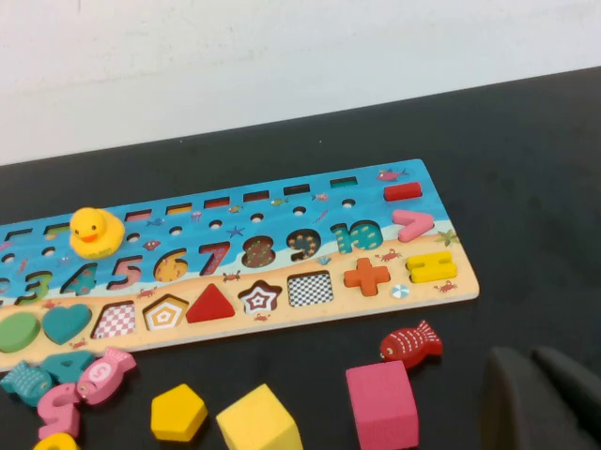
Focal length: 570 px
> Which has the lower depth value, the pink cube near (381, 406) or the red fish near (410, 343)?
the pink cube
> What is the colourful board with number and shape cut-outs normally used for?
Teaching children numbers and shapes
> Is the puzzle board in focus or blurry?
Mostly in focus
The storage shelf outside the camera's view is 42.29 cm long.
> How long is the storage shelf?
The storage shelf is 42.29 cm long.
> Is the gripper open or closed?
Can't tell from this photo
